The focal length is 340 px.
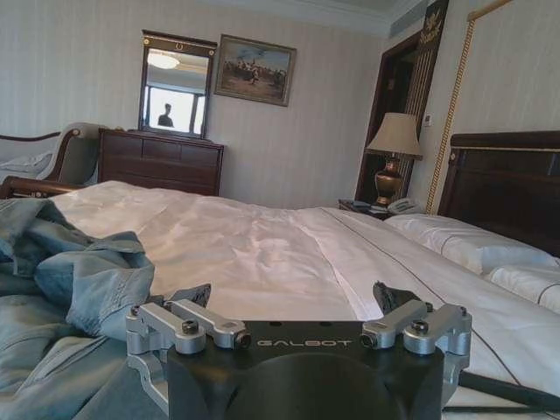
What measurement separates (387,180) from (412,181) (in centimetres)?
28.2

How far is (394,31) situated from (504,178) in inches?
98.37

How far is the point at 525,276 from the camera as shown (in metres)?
1.078

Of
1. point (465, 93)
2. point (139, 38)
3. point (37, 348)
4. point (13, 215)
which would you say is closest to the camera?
point (37, 348)

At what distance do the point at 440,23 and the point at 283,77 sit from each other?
163.4 cm

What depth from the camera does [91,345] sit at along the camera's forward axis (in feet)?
1.405

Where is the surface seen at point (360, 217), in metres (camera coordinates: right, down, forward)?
(0.411, 0.026, 1.655)

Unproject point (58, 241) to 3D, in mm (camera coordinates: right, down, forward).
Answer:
(-353, 47, 550)

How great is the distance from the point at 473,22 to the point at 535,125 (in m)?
1.027

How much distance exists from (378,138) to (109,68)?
2.832 metres

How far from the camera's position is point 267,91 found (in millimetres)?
3764

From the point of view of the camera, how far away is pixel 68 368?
39.0 centimetres

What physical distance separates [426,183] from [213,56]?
2.515m

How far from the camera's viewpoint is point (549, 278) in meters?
1.046

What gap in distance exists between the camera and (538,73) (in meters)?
1.706

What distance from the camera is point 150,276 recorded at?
0.506 m

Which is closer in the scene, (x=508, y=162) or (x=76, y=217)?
(x=76, y=217)

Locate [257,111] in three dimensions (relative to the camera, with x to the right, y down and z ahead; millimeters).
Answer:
(-203, -1120, 3808)

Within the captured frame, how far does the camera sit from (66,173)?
3.110m

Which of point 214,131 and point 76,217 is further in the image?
point 214,131

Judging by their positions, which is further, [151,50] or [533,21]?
[151,50]

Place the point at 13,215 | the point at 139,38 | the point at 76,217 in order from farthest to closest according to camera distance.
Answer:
the point at 139,38 > the point at 76,217 > the point at 13,215

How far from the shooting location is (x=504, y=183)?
178.1cm
